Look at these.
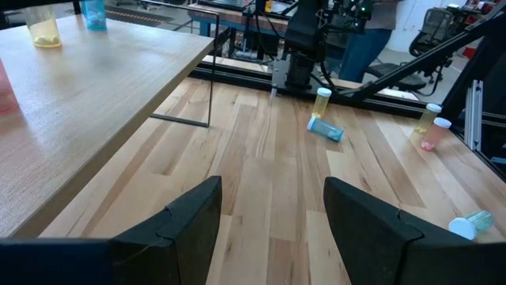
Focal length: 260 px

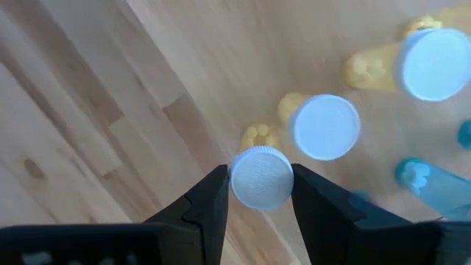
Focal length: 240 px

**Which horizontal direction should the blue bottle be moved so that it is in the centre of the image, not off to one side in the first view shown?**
Right.

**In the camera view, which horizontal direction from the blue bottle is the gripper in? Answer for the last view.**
Left.

